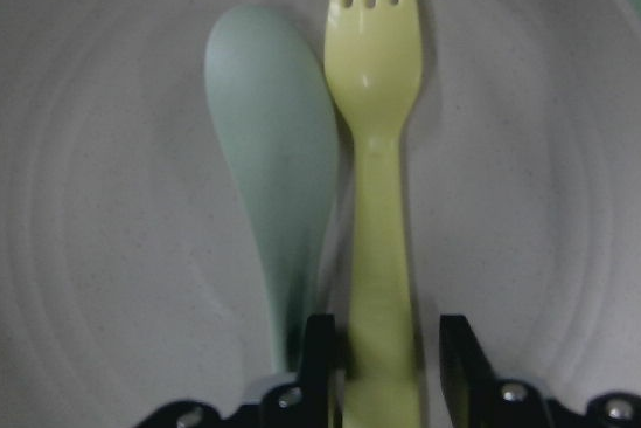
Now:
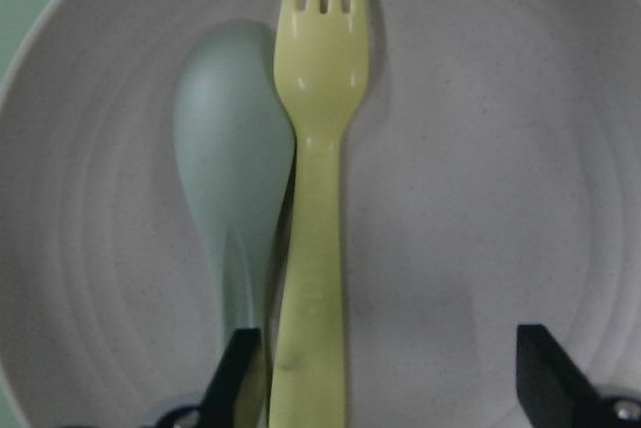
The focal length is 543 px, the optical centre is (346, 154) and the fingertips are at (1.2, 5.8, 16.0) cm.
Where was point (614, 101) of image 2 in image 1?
[587, 104]
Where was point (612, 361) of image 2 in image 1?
[570, 367]
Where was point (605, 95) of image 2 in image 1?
[578, 97]
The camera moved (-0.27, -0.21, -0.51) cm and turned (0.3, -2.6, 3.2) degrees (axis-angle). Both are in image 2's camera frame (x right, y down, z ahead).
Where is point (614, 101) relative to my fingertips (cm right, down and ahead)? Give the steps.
Match in image 1: (587, 104)
Lens distortion: small
With the camera's turn undone = (587, 104) rotated by (-0.3, 2.6, -3.2) degrees = (614, 91)
Disparity in y = 91 - 101 = -10 px
Pixels from centre = 91 - 154 = -63 px
Depth = (focal length · move down - pixels from centre · move ahead) / disparity = (543 · (-0.21) - (-63) · (-0.51)) / (-10) = (-114.03 - 32.13) / (-10) = -146.16 / (-10) = 14.6 cm
Right of the camera = (x - centre x) · depth / focal length = (614 - 346) · 14.6 / 543 = 7.2 cm
Down from the camera = (y - centre y) · depth / focal length = (101 - 154) · 14.6 / 543 = -1.4 cm
From the fingertips = (right, down, depth) - fingertips = (7.2, -1.4, 14.6) - (1.2, 5.8, 16.0) = (6.0, -7.2, -1.4) cm
Is that point where the fingertips would close? no
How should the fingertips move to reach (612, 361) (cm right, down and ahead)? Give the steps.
Match in image 1: (570, 367)
Lens distortion: small
With the camera's turn undone = (570, 367) rotated by (-0.3, 2.6, -3.2) degrees = (612, 361)
Disparity in x = 612 - 612 = 0 px, too small to triangulate
Estimated depth ≈ 15.9 cm
Right of the camera = (x - centre x) · depth / focal length = (612 - 346) · 15.9 / 543 = 7.8 cm
Down from the camera = (y - centre y) · depth / focal length = (361 - 154) · 15.9 / 543 = 6.1 cm
From the fingertips = (right, down, depth) - fingertips = (7.8, 6.1, 15.9) - (1.2, 5.8, 16.0) = (6.6, 0.3, -0.1) cm
Is that point where the fingertips would close? no
